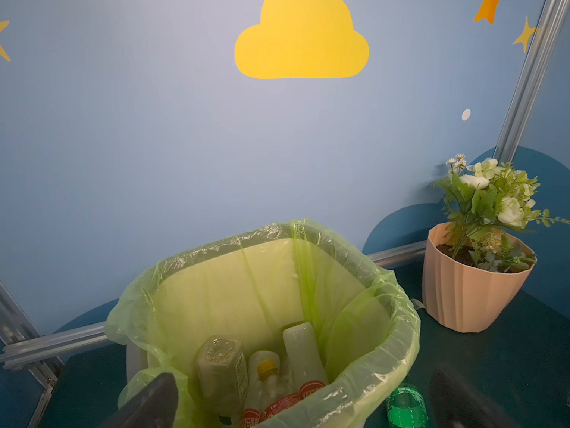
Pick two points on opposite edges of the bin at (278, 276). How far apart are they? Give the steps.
Real span ≈ 27.7 cm
Edge pixels: (105, 328), (419, 328)
Span in pixels = 419 - 105 = 314 px
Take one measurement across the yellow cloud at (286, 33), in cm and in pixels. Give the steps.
Real span ≈ 20.4 cm
Edge pixels: (241, 33), (360, 33)
Span in pixels = 360 - 241 = 119 px
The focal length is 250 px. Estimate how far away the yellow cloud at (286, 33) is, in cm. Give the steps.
Depth = focal length · real span / span in pixels = 250 · 20.4 / 119 = 42.9 cm
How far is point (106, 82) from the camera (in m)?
0.354
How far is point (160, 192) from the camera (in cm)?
44.9
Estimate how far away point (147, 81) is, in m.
0.370
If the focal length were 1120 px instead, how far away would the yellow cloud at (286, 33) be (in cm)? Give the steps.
Depth = focal length · real span / span in pixels = 1120 · 20.4 / 119 = 192.0 cm
